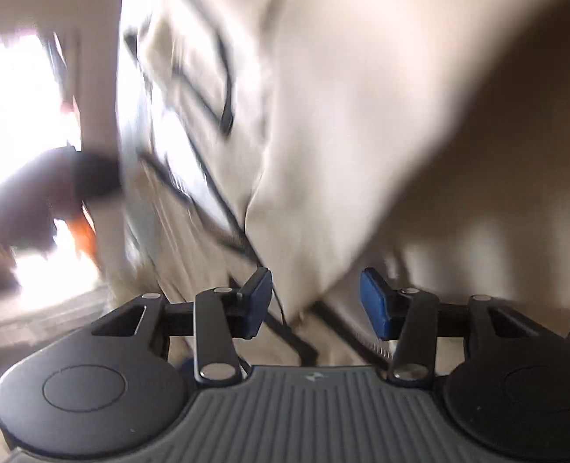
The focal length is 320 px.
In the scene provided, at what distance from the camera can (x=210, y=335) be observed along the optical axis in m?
0.075

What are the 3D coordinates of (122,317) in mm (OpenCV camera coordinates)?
(-44, 24, 79)

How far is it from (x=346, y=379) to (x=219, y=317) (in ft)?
0.130

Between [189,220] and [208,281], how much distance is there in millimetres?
70

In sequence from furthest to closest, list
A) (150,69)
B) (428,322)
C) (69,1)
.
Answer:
1. (69,1)
2. (150,69)
3. (428,322)

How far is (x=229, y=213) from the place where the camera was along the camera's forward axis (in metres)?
0.260

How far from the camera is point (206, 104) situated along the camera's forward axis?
24.6cm

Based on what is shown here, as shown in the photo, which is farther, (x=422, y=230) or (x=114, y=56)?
(x=114, y=56)

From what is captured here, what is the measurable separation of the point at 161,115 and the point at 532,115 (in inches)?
15.37

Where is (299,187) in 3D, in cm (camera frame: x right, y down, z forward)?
(0.8, -2.3, 17.4)

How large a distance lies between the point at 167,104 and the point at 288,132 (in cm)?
23.3

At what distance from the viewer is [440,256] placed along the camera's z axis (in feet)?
0.385

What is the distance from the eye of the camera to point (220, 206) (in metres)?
0.275

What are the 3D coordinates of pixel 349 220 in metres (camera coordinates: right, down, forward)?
(0.029, -0.005, 0.148)

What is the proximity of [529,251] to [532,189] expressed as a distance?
0.021 metres

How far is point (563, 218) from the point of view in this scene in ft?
0.242

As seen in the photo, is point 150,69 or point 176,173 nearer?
point 150,69

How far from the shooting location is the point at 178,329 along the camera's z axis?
8.8 centimetres

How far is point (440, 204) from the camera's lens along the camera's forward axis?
0.111 m

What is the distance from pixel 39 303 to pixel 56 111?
120.2cm

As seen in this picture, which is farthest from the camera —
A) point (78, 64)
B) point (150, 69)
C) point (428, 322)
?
point (78, 64)

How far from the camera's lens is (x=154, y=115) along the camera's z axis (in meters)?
0.416

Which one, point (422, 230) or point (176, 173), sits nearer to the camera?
point (422, 230)
